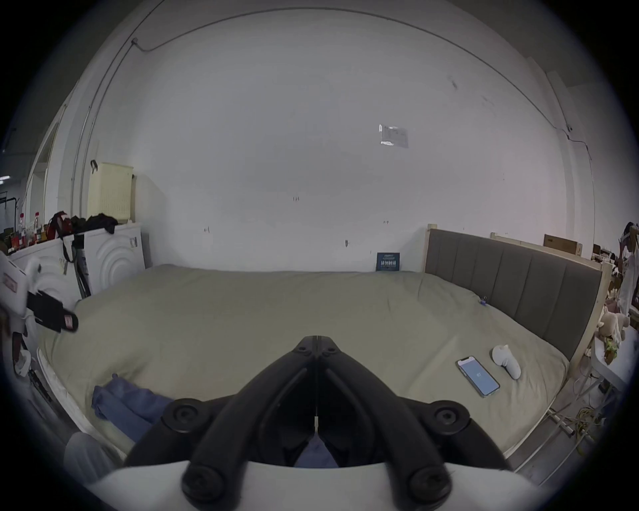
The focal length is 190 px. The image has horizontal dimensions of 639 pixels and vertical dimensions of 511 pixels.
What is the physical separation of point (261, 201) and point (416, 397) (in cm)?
122.4

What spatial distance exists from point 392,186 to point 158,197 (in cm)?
175.9

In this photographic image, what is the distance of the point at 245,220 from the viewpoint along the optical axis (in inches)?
46.10

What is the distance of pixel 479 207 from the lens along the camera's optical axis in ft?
4.046

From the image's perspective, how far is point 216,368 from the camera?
35.5cm

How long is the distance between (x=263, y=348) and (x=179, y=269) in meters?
0.998

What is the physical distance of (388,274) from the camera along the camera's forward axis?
3.665ft

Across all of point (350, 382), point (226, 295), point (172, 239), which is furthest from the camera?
point (172, 239)

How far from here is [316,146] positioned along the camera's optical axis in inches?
43.33

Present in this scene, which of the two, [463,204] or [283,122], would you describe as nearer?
[283,122]

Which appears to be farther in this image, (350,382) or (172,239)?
(172,239)

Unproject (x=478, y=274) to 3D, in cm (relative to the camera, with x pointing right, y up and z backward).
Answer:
(74.9, -8.8, -68.9)

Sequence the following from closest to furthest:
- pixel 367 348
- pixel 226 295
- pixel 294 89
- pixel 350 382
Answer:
pixel 350 382, pixel 367 348, pixel 226 295, pixel 294 89

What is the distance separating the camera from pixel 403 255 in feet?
4.181

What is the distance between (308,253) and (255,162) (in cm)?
69.7

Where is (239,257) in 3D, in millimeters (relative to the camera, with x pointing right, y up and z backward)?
(-547, -12, -1215)

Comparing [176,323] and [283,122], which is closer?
[176,323]

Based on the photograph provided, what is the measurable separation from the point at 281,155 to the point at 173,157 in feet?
2.868

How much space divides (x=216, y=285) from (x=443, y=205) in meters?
1.600

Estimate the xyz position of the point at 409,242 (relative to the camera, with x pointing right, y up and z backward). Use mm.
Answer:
(646, 100, -1258)

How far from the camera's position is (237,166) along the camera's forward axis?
1096mm

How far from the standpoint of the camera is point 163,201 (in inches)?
43.24

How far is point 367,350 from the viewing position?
1.522ft
